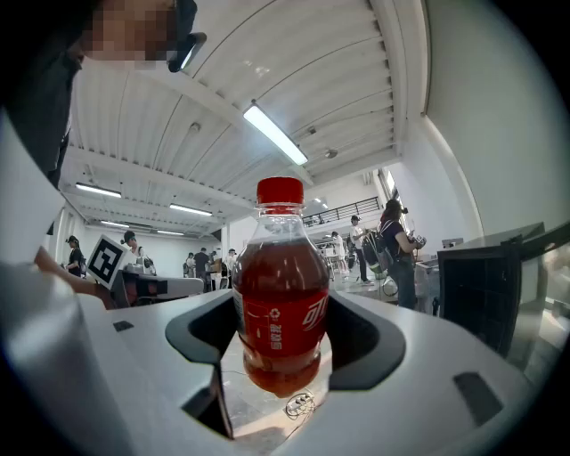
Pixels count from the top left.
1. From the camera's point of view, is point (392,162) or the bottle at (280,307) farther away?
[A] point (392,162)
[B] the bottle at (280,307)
[A] point (392,162)
